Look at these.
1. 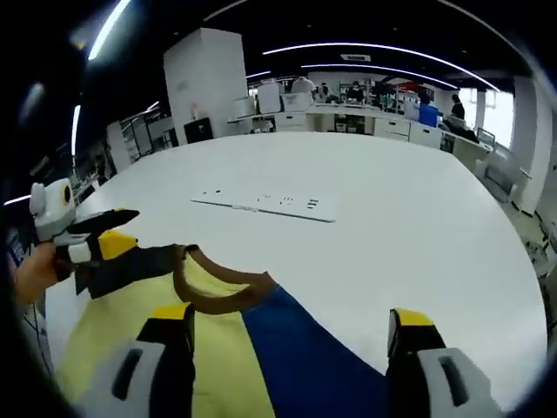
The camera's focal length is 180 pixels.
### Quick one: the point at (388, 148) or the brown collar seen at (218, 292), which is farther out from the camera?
The more distant is the point at (388, 148).

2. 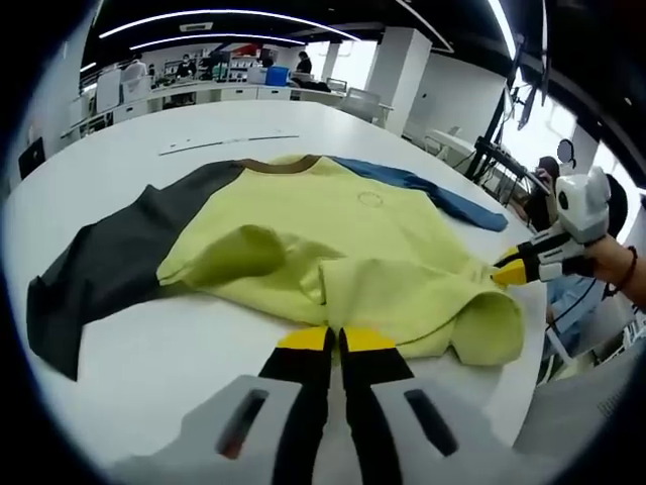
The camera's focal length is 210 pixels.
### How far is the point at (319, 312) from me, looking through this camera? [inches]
The point at (319, 312) sits about 4.8 in away.

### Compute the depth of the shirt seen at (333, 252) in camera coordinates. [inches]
Close to 6.0 in.

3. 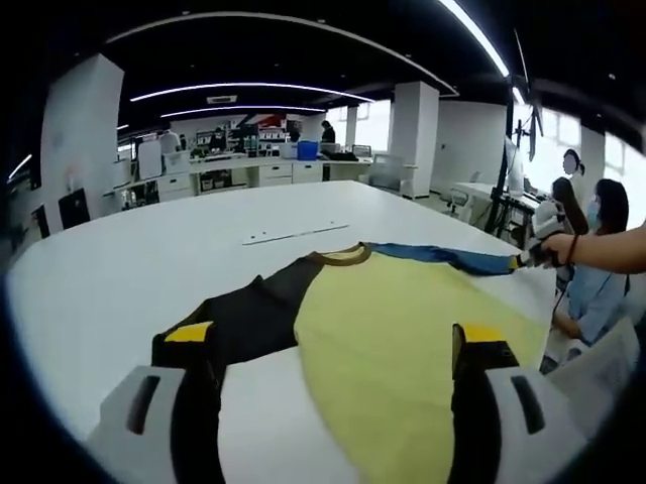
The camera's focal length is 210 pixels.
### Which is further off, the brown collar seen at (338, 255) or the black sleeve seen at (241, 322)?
The brown collar, I'd say.

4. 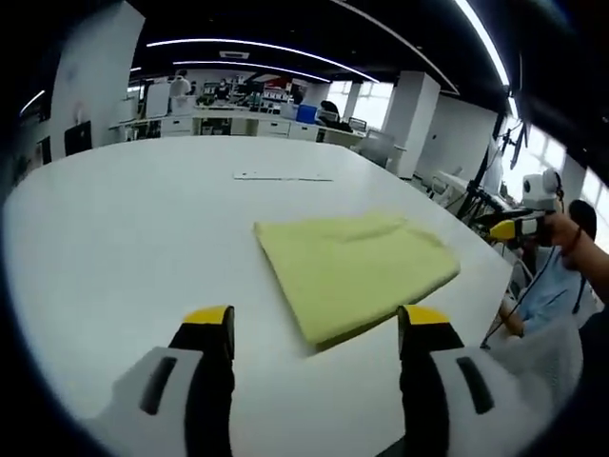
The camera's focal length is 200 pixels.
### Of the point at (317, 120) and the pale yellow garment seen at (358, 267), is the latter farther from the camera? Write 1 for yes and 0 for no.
0

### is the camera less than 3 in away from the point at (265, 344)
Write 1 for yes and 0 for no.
0

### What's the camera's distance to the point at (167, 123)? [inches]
Roughly 60.2 in from the viewpoint.

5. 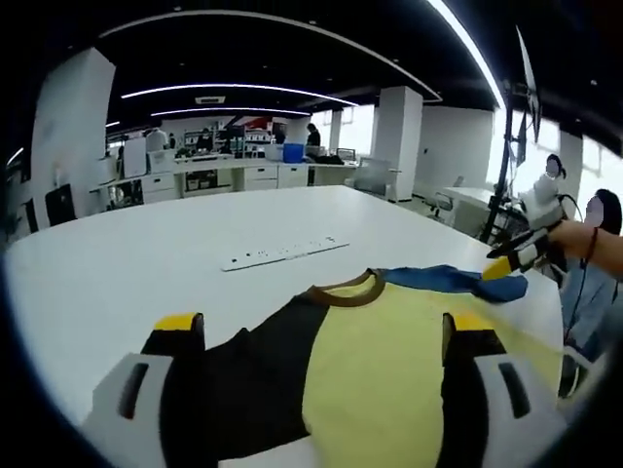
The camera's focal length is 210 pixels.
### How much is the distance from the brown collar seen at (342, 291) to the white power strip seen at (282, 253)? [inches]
6.4 in

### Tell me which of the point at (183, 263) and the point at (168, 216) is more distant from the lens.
The point at (168, 216) lies farther out.

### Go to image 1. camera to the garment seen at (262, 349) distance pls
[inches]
I'd say 4.9 in.

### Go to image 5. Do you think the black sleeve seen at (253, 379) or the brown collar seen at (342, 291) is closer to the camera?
The black sleeve sits closer.

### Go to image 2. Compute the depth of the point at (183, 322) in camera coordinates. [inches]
I'd estimate 4.1 in.

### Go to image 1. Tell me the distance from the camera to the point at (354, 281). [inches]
Roughly 7.0 in from the viewpoint.

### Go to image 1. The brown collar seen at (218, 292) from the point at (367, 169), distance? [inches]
My estimate is 15.6 in.

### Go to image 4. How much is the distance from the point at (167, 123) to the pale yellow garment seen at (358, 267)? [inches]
The distance is about 92.1 in.

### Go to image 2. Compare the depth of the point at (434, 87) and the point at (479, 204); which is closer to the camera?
The point at (479, 204), it seems.

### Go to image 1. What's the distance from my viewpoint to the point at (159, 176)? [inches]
22.7 in, roughly.

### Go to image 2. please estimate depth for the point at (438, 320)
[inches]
About 5.2 in.

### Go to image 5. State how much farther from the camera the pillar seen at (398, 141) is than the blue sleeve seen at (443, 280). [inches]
The pillar seen at (398, 141) sits 141.8 in further back.

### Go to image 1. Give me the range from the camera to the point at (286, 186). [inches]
I'd estimate 13.9 in.

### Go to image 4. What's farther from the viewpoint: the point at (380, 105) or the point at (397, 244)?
The point at (380, 105) is deeper.

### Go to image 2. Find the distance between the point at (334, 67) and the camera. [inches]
Estimated at 183.5 in.

